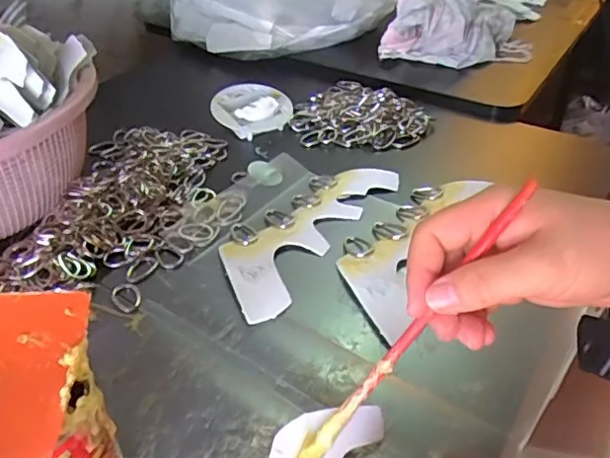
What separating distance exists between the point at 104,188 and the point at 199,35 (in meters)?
0.38

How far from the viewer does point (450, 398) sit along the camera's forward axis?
34.1cm

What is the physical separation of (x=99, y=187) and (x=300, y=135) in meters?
0.23

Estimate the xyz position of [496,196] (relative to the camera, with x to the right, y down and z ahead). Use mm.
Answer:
(91, -15, 270)

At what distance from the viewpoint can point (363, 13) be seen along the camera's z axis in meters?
0.74

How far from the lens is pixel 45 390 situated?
26.9cm

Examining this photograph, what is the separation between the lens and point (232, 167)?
1.834ft

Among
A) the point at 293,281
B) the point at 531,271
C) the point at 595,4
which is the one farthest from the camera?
the point at 595,4

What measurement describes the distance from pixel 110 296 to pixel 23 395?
0.15 m

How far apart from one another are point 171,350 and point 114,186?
0.588ft

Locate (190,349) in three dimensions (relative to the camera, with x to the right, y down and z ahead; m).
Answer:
(-0.076, 0.080, 0.375)

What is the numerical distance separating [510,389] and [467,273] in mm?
126

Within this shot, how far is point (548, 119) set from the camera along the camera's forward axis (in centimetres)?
197.1

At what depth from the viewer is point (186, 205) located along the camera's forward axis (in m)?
0.50

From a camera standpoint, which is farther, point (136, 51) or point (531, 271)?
point (136, 51)

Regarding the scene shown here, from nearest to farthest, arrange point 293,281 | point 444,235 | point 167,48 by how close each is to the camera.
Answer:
point 444,235, point 293,281, point 167,48

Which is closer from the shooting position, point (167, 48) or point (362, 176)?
point (362, 176)

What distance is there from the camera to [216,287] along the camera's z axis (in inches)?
16.51

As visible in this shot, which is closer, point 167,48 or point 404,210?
point 404,210

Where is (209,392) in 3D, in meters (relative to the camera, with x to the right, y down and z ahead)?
(-0.059, 0.101, 0.349)

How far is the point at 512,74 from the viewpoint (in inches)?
29.36

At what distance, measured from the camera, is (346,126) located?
0.61m

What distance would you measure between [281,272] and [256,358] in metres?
0.08
